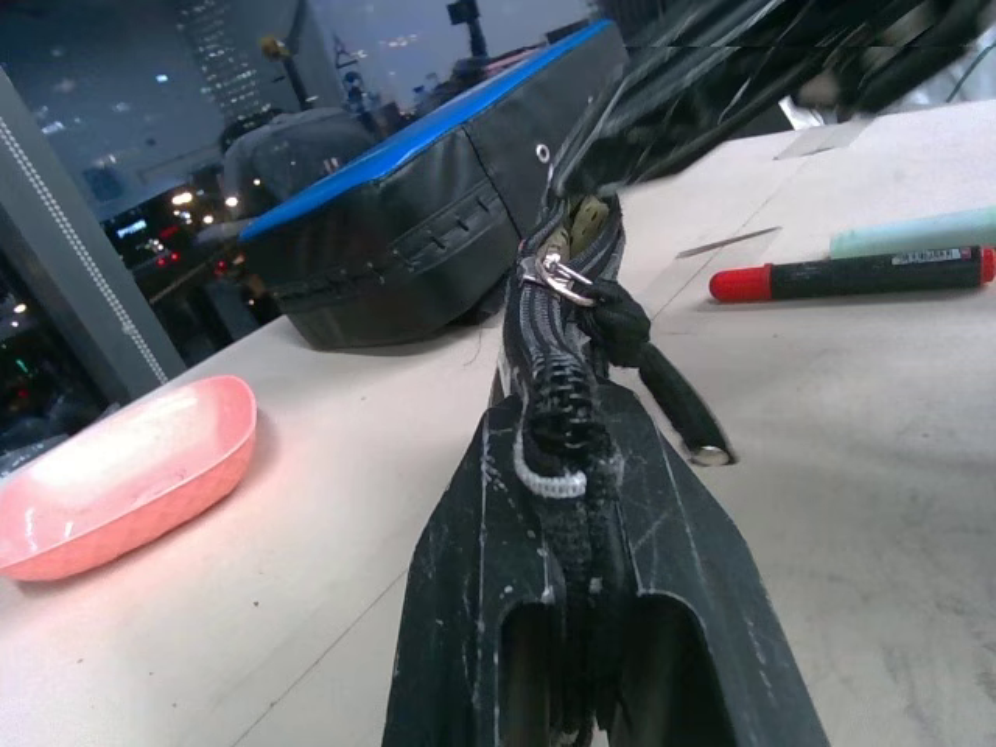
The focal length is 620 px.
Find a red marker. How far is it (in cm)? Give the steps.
Position in the image: (847, 274)
Edge pixels: (851, 257), (853, 294)
Size in pixels = √((853 - 851)² + (294 - 257)²) = 37 px
True size ≈ 1.9 cm
Distance from the camera = focal length × true size / size in pixels = 620 × 1.9 / 37 = 31.8 cm
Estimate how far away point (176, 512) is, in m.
0.325
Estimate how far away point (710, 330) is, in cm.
32.5
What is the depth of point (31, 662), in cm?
28.0
